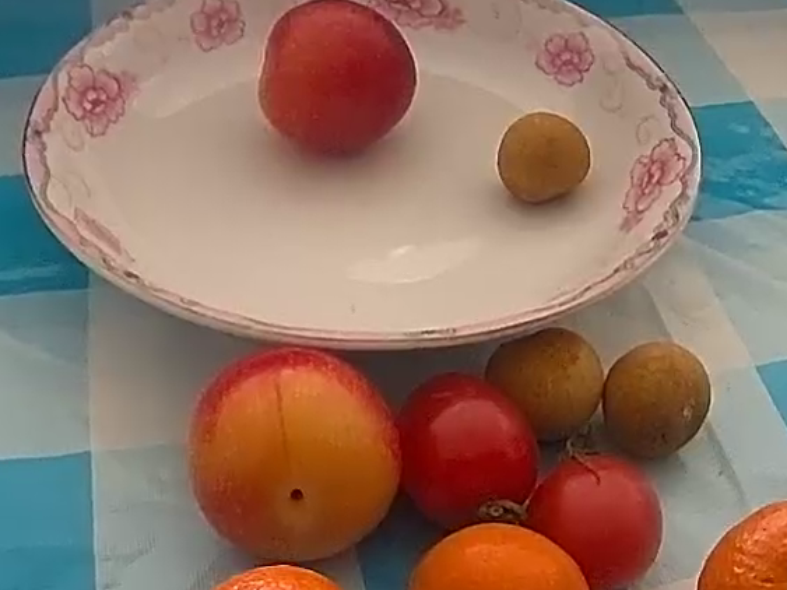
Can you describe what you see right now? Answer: I see a flower-patterned plate holding a red fruit and a small round brown fruit, with more round fruits and small tomatoes on the checked cloth in front of it.
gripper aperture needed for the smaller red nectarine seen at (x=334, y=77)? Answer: about 47 millimetres
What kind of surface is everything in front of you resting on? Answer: A blue and white checked tablecloth
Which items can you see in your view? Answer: A floral plate, nectarine-like fruits, small red tomatoes, small brown round fruits, orange citrus fruits
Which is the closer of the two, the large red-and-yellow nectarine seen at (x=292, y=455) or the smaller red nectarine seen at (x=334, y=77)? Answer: the large red-and-yellow nectarine
